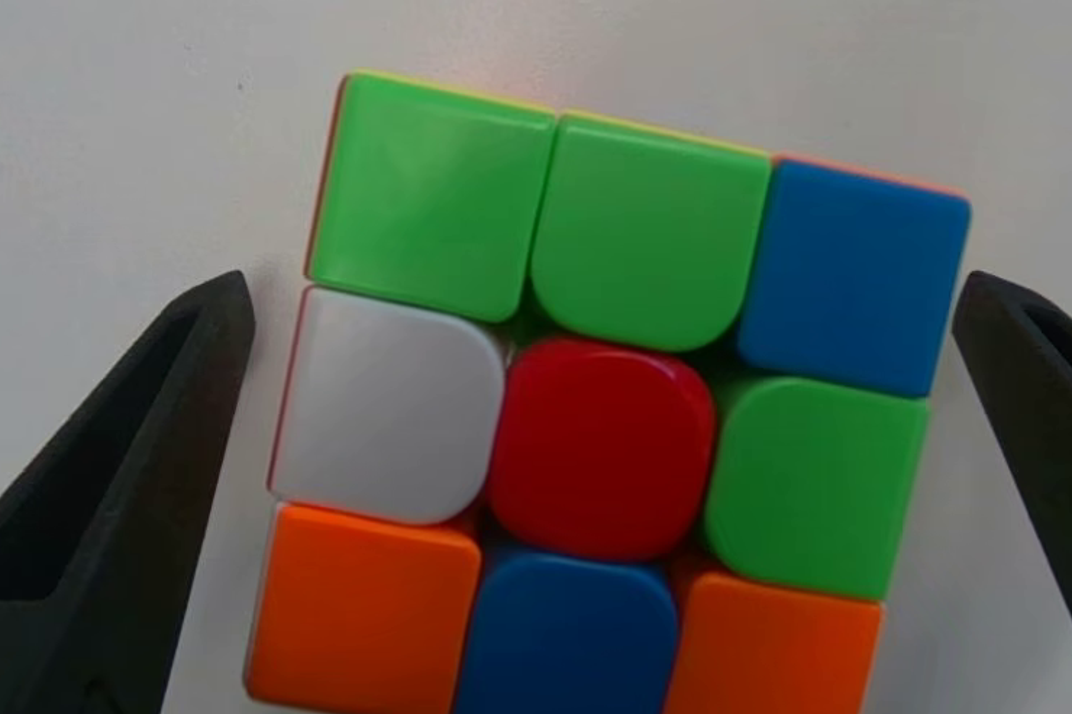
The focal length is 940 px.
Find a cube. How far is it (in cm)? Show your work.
Pixel: (604, 422)
Opposite edges: (497, 430), (708, 474)
Size in the image = √((708 - 497)² + (474 - 430)²) = 216 px
Actual size ≈ 1.9 cm
Depth = focal length · actual size / size in the image = 940 · 1.9 / 216 = 8.3 cm
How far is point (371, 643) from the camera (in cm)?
8.2
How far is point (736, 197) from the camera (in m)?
0.080
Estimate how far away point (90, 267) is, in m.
0.135
